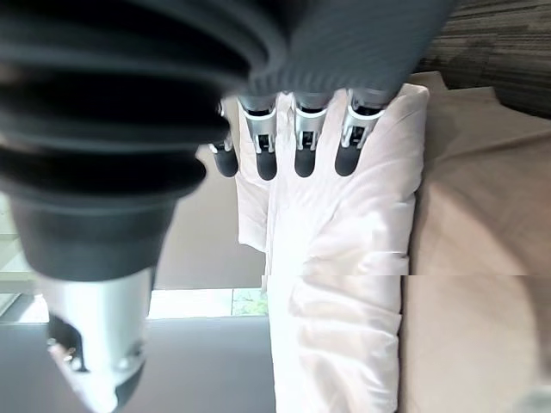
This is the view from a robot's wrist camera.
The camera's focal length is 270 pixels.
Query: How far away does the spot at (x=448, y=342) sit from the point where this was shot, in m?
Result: 0.253 m.
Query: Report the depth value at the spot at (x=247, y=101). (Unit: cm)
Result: 12.0 cm.
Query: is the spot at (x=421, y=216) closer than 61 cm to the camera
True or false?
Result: True.
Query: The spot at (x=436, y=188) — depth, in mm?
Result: 273 mm.
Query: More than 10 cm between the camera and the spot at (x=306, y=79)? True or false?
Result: False.
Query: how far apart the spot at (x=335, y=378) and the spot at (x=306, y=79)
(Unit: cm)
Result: 35.3 cm.
